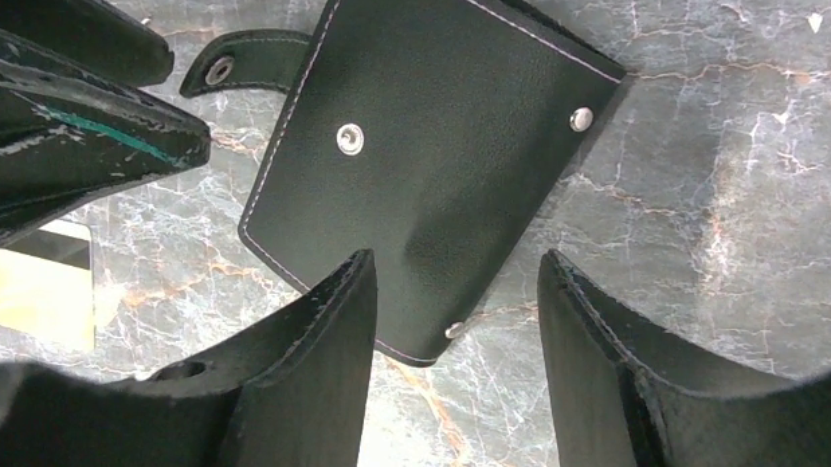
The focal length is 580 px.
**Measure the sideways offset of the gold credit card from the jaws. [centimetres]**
Left 18.5 centimeters.

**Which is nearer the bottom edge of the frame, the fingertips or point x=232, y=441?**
Point x=232, y=441.

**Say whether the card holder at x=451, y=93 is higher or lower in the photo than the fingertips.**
Higher.

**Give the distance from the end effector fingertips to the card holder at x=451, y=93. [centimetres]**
4.4 centimeters.

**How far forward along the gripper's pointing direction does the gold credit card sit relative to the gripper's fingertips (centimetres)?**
4.2 centimeters.

